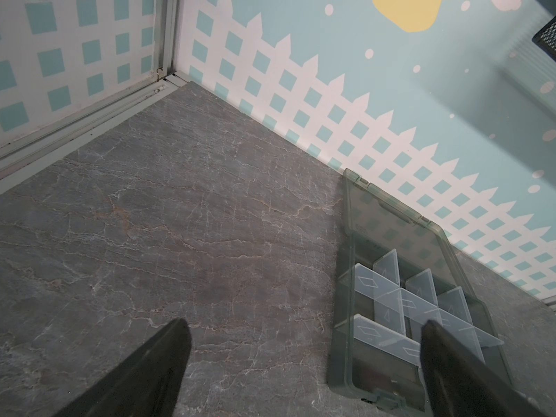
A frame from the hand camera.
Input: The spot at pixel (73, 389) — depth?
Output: The depth is 20.0 cm.
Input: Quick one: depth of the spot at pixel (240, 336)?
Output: Roughly 26.2 cm from the viewpoint.
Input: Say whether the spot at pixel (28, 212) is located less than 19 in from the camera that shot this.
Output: yes
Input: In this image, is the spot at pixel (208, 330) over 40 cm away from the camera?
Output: no
